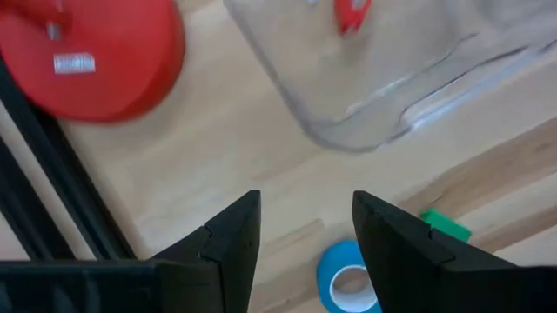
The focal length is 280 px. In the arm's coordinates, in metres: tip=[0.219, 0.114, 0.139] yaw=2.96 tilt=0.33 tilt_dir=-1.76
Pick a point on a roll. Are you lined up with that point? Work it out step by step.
Roll: pixel (350, 280)
Where the gripper would land: (291, 177)
Gap right in the picture ≈ 0.054 m
Gap up in the picture ≈ -0.097 m
Picture right, in the arm's axes = (cos(yaw), sin(yaw)) = (cos(2.96), sin(2.96)) = (-0.984, 0.181)
Picture up, in the arm's axes = (-sin(yaw), cos(yaw)) = (-0.181, -0.984)
Move = gap right × picture right + gap up × picture up = 0.054 × (-0.984, 0.181) + (-0.097) × (-0.181, -0.984) = (-0.036, 0.105) m
Goal = tip + move = (0.219, 0.114) + (-0.036, 0.105) = (0.183, 0.219) m
Length of the move = √((-0.036)² + 0.105²) = 0.111 m
Lined up (within 0.02 m)? 0.111 ≥ 0.02, so no
